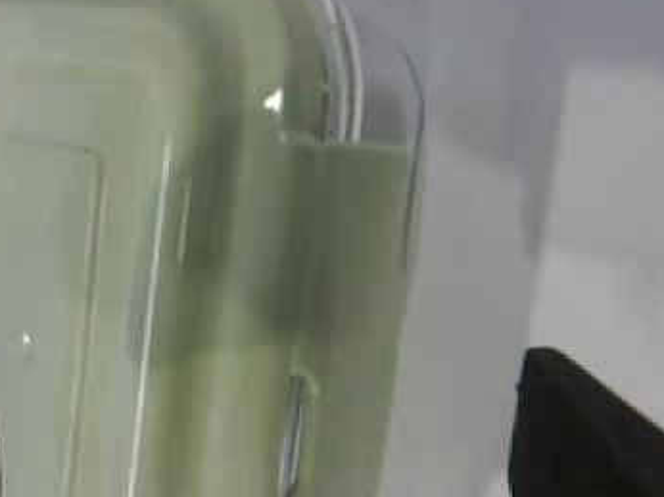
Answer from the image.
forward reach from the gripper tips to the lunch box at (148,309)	0.8 inches.
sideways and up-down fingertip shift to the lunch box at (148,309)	0.6 inches left; 0.1 inches up.
